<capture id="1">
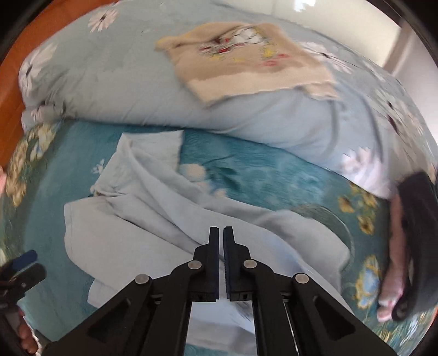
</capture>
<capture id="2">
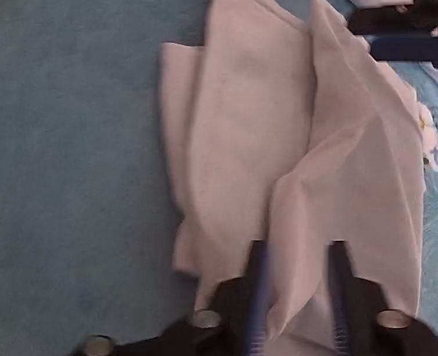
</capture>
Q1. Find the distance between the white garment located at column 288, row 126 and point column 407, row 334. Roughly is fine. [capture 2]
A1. roughly 17 centimetres

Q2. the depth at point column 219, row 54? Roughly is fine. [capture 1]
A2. roughly 26 centimetres

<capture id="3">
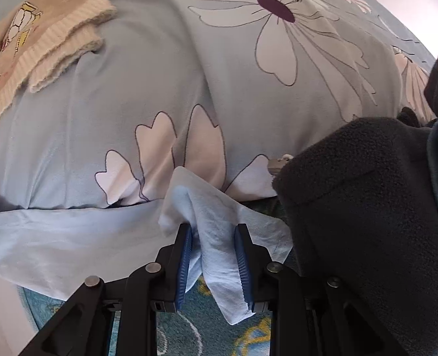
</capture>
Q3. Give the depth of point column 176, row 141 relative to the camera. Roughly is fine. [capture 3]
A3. roughly 12 centimetres

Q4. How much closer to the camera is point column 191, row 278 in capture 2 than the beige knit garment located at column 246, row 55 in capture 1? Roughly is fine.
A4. 8 centimetres

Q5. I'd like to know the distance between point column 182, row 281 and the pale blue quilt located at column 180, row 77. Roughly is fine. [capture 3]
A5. roughly 12 centimetres

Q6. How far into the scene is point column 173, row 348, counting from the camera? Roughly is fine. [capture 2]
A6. roughly 7 centimetres

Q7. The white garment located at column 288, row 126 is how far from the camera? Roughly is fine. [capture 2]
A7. roughly 23 centimetres

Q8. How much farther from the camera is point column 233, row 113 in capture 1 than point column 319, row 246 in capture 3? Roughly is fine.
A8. 14 centimetres

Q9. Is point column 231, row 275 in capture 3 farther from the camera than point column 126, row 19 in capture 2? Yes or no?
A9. no

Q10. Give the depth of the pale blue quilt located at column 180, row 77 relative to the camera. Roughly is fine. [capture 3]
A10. roughly 12 centimetres

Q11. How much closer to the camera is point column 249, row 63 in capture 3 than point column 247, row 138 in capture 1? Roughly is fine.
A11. 12 centimetres

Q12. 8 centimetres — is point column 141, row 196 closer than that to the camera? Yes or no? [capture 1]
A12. no

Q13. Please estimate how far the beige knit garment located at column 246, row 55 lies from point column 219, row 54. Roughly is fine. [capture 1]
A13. roughly 6 centimetres

